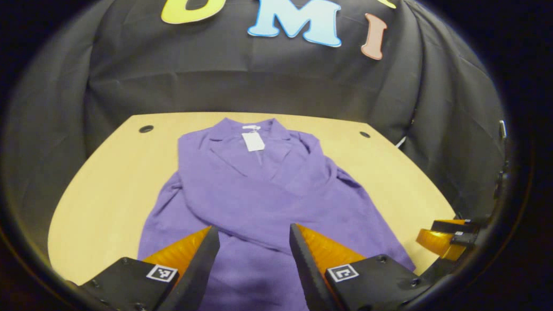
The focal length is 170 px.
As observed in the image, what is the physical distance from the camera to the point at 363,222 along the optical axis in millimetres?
306

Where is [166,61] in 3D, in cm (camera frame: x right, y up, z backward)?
(-48.0, 49.0, -53.5)

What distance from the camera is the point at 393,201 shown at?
376mm

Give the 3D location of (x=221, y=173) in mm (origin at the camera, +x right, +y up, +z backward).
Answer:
(-123, -46, -364)

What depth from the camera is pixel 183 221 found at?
0.240m

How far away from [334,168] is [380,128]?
0.669 m

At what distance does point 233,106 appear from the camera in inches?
28.74

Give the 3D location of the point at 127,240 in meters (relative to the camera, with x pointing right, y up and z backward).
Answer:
(-0.250, -0.169, -0.169)

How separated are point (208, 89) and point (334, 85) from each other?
0.585 meters

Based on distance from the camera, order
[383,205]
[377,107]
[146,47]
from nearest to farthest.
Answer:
[383,205]
[146,47]
[377,107]

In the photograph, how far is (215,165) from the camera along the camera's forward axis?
0.386 metres

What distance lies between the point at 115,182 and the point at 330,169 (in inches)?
21.64

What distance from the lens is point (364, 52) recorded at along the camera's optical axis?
0.605 m

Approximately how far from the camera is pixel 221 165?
39.0cm

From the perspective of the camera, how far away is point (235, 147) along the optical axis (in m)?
0.473

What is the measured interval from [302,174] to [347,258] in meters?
0.334

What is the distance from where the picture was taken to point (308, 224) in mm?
285

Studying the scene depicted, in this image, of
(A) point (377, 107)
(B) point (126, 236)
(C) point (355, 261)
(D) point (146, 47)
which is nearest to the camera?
(C) point (355, 261)

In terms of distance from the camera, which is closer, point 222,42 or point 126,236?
point 126,236

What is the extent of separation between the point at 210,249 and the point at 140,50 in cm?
94.8

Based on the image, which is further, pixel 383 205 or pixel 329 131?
pixel 329 131

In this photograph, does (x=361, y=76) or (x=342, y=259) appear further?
(x=361, y=76)

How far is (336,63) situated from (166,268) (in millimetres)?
876
